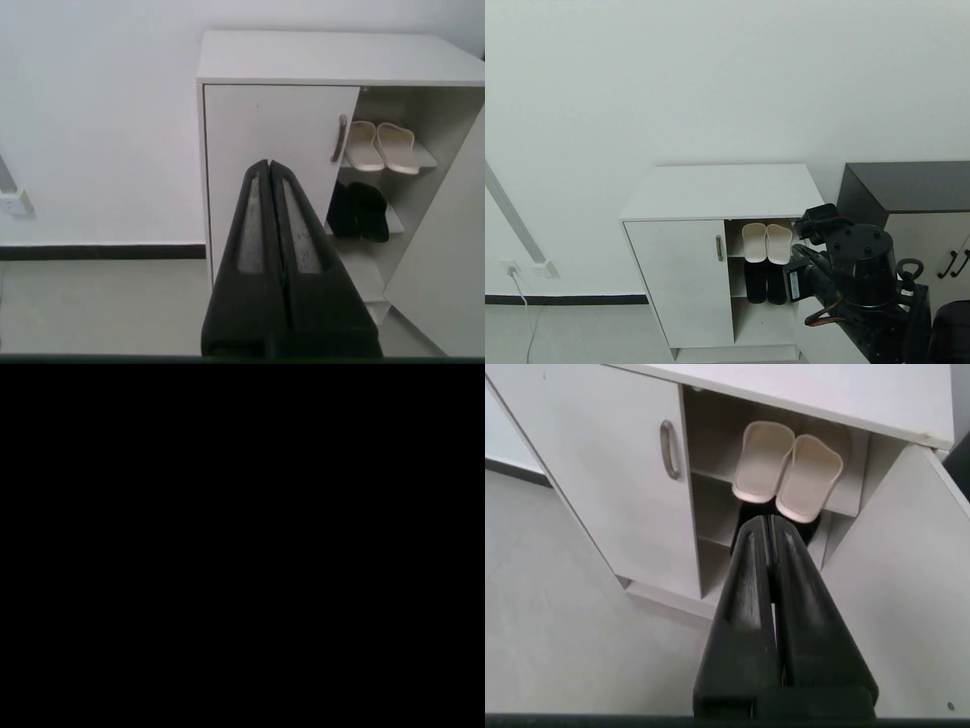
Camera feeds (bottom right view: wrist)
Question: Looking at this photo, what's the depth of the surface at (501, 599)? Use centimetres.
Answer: 104.7 cm

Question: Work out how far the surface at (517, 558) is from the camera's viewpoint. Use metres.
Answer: 1.117 m

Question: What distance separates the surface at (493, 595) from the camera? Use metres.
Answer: 1.054 m

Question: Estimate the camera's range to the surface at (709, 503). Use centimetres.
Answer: 82.1 cm

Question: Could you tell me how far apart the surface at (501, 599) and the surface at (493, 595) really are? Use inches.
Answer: 1.3 in

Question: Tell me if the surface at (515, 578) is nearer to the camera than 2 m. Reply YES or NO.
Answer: YES

